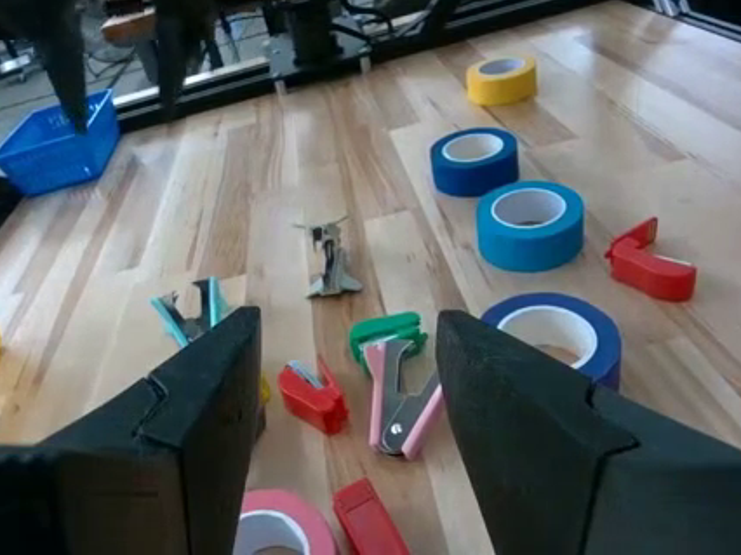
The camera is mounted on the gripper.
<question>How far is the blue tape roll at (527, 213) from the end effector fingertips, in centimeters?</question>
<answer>27.3 cm</answer>
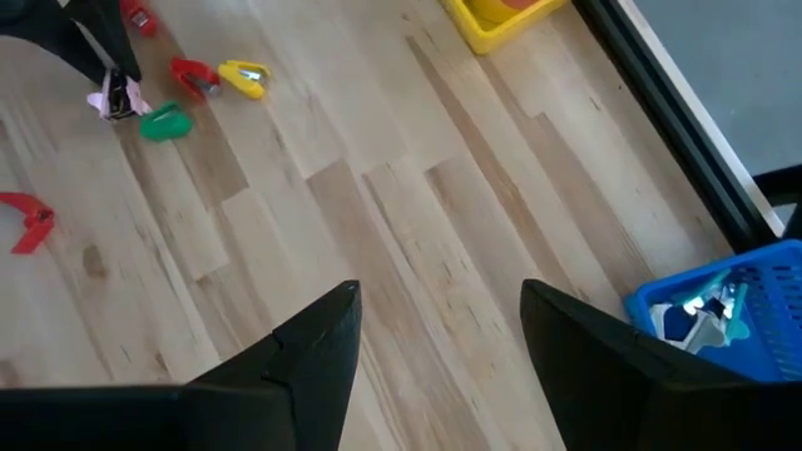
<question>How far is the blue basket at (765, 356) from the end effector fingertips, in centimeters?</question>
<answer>33.5 cm</answer>
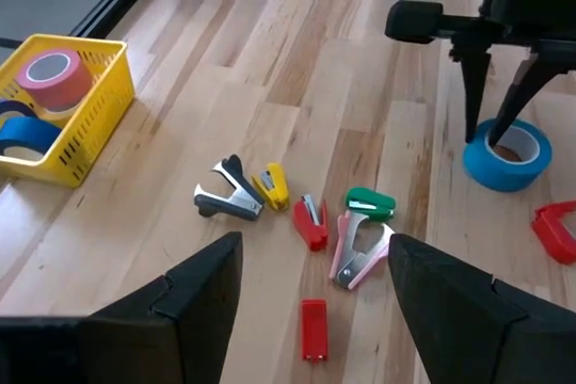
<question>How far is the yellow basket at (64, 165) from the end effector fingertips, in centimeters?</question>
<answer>27.2 cm</answer>
